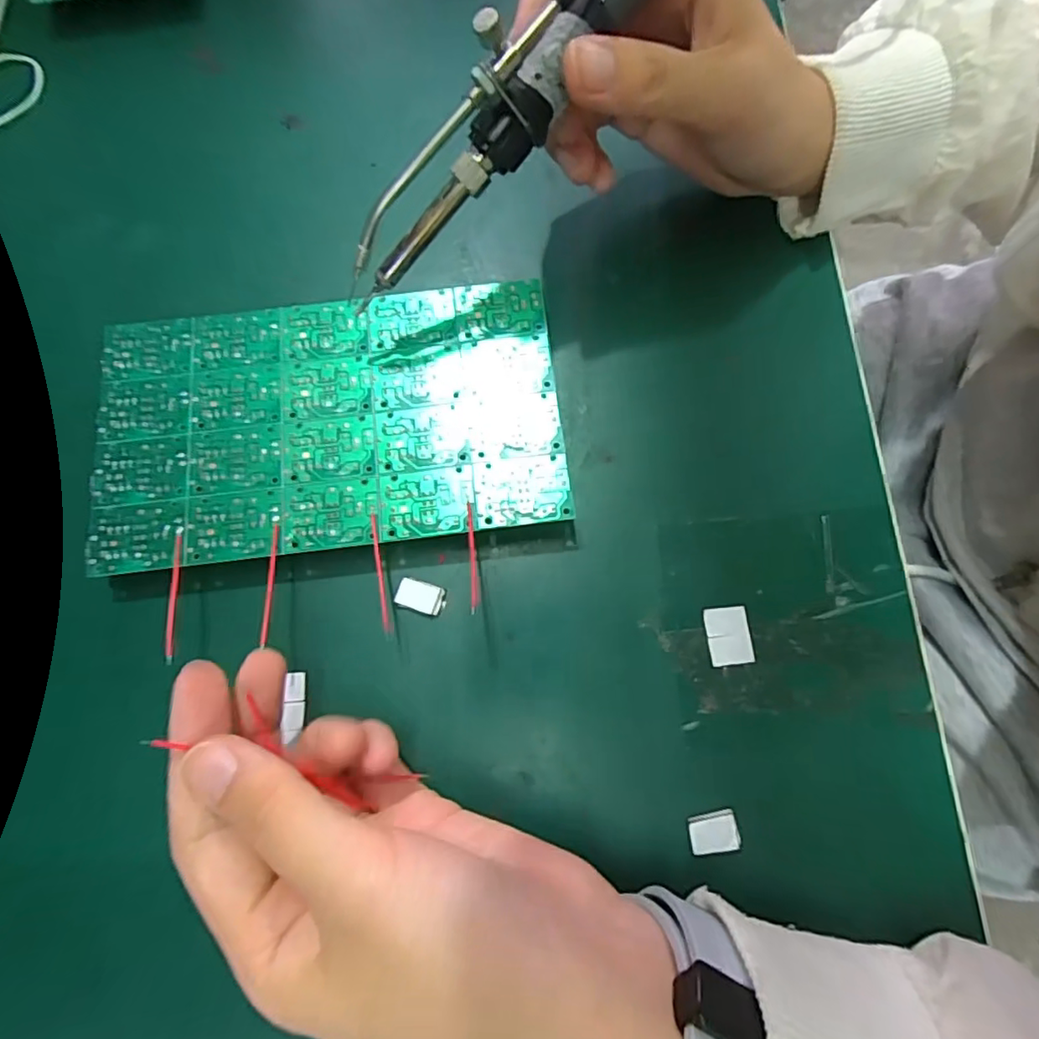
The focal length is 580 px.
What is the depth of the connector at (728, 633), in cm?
20.6
